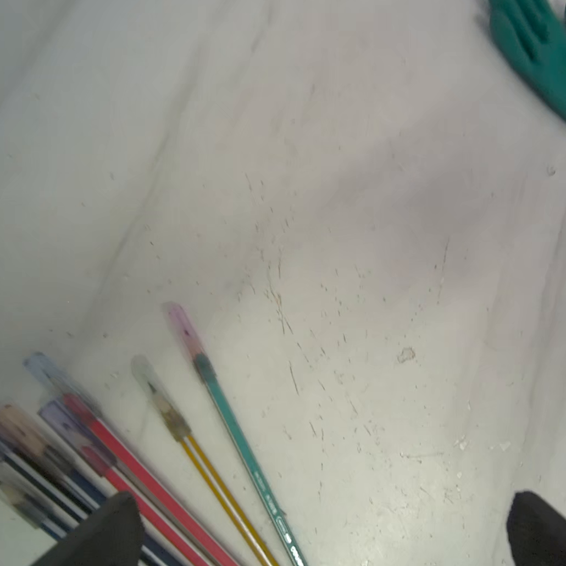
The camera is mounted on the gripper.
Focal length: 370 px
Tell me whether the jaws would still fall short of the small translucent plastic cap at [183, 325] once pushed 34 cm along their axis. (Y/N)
N

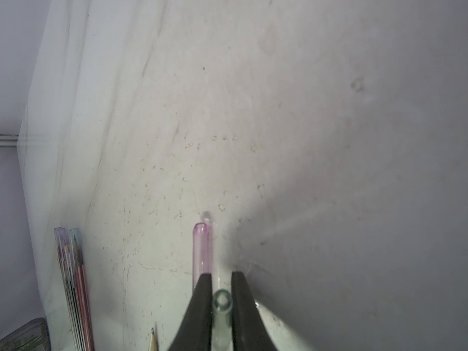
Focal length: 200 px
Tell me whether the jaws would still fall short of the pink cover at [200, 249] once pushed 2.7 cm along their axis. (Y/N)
N

